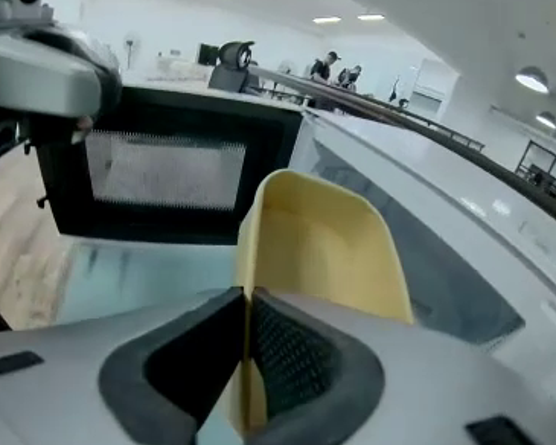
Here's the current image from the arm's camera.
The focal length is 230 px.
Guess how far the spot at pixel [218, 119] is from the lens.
9.5 inches
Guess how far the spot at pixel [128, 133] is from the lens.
8.9 inches
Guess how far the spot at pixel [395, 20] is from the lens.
79.3 inches
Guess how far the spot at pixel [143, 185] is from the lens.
11.3 inches
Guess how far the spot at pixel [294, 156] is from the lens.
11.7 inches
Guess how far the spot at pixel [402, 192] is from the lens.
7.1 inches
